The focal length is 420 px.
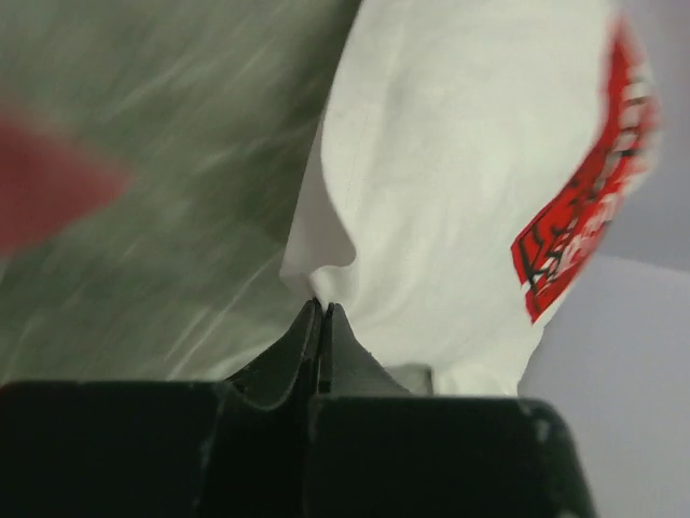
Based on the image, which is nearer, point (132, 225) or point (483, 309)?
point (132, 225)

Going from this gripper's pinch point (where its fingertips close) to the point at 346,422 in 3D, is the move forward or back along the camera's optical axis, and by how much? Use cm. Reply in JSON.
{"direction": "back", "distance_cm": 11.7}

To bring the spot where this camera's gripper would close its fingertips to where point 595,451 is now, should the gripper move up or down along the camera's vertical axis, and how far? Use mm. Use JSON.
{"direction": "down", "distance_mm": 320}

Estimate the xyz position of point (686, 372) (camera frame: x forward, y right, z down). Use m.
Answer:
(0.721, 0.592, 0.192)

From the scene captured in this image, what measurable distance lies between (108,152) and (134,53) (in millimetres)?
46

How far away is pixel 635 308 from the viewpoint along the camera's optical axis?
0.799 metres

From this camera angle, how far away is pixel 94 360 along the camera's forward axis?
212 millimetres

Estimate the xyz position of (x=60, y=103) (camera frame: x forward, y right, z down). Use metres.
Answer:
(0.175, -0.118, -0.066)

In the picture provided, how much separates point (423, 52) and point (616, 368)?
31.21 inches

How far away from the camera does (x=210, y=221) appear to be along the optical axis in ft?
0.784

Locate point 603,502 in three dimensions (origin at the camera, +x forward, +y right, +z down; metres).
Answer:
(0.710, 0.442, 0.409)

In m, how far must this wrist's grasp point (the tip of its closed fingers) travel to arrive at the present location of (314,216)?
0.048

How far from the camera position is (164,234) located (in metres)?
0.222

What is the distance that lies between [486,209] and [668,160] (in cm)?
44.9

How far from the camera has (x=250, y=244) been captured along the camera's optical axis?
0.263 meters

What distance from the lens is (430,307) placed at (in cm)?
27.2

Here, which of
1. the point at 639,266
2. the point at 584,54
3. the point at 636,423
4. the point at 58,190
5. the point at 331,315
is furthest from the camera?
the point at 639,266

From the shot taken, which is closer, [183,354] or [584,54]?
[183,354]

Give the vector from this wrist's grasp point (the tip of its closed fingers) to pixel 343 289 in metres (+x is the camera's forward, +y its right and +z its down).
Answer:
(0.048, 0.006, -0.005)

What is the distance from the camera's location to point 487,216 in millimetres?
274

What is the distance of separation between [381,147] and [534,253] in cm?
18.2

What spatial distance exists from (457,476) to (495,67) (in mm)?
255

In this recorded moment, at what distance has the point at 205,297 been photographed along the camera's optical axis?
24.9 cm

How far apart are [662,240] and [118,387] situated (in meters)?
0.900

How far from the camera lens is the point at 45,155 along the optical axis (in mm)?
176

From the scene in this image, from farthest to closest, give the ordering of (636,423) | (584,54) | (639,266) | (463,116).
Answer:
(639,266), (636,423), (584,54), (463,116)

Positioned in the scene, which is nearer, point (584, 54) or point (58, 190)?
point (58, 190)
